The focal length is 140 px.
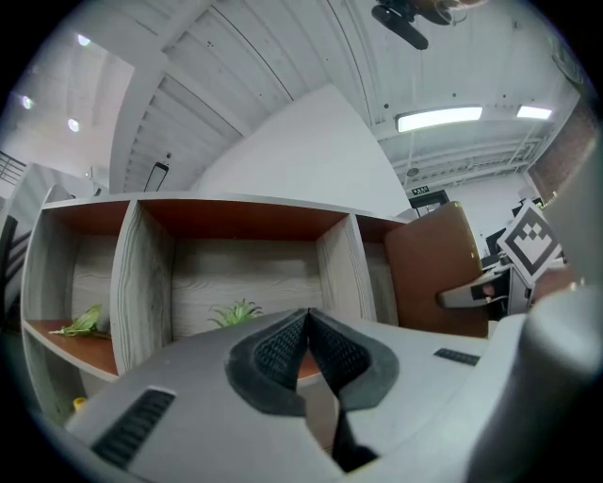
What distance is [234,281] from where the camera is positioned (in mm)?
242

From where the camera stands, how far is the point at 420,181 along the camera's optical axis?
2374mm

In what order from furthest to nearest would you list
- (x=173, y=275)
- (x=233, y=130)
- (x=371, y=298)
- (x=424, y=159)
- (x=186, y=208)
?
(x=424, y=159), (x=233, y=130), (x=173, y=275), (x=371, y=298), (x=186, y=208)

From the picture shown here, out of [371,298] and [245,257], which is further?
[245,257]

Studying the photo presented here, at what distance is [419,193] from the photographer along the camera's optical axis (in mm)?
2034

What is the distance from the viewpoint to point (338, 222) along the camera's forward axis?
245 millimetres

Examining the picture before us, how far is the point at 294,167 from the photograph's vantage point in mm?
771

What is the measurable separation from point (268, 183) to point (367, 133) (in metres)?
0.64

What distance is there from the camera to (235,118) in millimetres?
1028

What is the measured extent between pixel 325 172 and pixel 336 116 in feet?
1.61

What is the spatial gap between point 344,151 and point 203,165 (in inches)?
80.25

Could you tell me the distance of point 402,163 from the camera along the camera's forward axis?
1.75 metres

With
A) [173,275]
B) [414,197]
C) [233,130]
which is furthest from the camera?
[414,197]

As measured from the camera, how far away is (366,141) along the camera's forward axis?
59.8 cm

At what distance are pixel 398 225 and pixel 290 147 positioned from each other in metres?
0.86

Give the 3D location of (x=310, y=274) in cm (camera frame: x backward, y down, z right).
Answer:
(-30.2, 7.6, 1.4)

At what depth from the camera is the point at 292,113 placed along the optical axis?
1.00 metres

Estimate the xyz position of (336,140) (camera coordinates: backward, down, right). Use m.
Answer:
(-0.685, -0.555, 0.183)

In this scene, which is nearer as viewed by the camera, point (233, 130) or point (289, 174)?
point (289, 174)

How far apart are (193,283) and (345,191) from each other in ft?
1.96

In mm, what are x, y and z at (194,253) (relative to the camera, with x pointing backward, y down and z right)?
(-229, 25, -206)

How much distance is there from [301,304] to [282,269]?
8.1 cm
